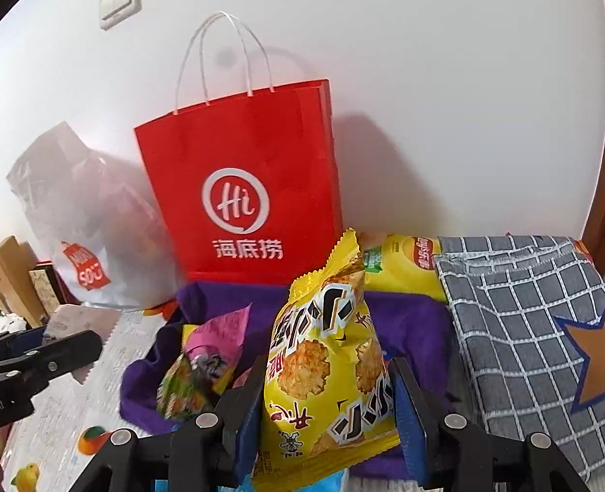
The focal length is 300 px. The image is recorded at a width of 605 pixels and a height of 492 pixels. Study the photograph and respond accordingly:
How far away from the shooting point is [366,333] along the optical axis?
94mm

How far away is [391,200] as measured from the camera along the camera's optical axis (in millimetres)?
430

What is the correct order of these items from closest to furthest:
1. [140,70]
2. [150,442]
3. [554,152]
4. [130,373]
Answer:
[150,442]
[130,373]
[554,152]
[140,70]

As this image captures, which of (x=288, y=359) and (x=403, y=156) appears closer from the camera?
(x=288, y=359)

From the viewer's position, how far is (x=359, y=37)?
0.32 m

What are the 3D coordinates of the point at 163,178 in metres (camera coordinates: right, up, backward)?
(-0.171, 0.086, -0.333)

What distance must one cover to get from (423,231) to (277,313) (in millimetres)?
259

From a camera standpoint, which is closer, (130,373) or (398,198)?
(130,373)

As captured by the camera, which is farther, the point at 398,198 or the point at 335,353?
the point at 398,198

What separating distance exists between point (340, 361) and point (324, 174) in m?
0.23

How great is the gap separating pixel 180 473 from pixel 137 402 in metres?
0.28

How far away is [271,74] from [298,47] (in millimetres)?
53

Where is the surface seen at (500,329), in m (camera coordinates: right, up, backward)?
(0.220, -0.088, -0.270)

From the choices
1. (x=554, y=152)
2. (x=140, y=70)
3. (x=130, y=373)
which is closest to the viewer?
(x=130, y=373)

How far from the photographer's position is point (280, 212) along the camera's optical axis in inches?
12.99

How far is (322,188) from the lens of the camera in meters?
0.30

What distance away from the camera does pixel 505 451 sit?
0.05 m

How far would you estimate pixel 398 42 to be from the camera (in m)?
0.31

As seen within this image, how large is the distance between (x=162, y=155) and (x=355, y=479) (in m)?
0.39

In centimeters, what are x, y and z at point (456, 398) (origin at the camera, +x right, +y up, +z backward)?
(15.0, -14.6, -23.4)

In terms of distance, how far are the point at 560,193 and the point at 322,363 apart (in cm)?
51.4

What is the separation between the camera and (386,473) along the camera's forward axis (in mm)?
183

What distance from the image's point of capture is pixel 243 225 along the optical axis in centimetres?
35.0
